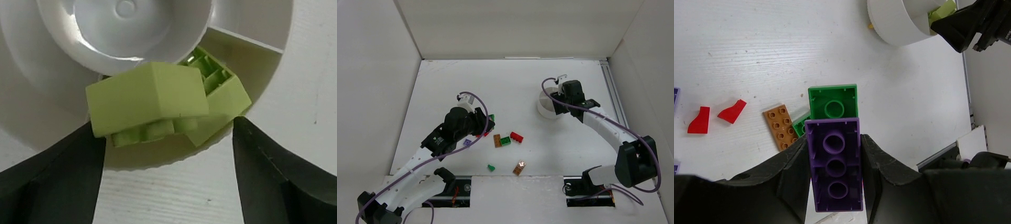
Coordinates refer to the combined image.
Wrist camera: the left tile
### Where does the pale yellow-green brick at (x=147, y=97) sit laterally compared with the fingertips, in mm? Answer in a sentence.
It's 6 mm to the left.

